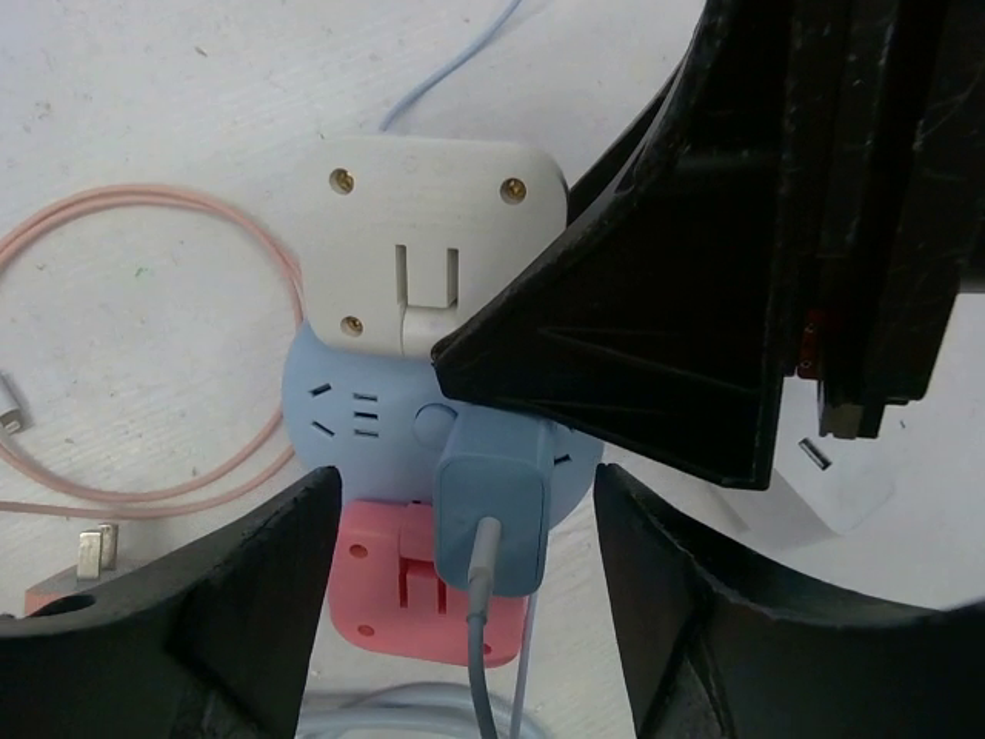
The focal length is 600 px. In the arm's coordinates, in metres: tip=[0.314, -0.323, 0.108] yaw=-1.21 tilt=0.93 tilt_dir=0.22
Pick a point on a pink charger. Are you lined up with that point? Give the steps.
Pink charger: pixel (391, 607)
Spot straight below the gripper: (469, 473)
Offset right in the picture ≈ -0.017 m
Offset up in the picture ≈ -0.047 m
Picture right, in the arm's axes = (cos(yaw), sin(yaw)) = (cos(-1.21), sin(-1.21)) = (0.353, -0.936)
Picture up, in the arm's axes = (-sin(yaw), cos(yaw)) = (0.936, 0.353)
Move = offset right * picture right + offset up * picture up = -0.017 * (0.353, -0.936) + (-0.047) * (0.936, 0.353) = (-0.050, -0.001) m
Goal = tip + move = (0.314, -0.323) + (-0.050, -0.001) = (0.264, -0.324) m
Length of the move = sqrt((-0.050)^2 + (-0.001)^2) = 0.050 m
Lined up (within 0.02 m)? 0.050 >= 0.02, so no
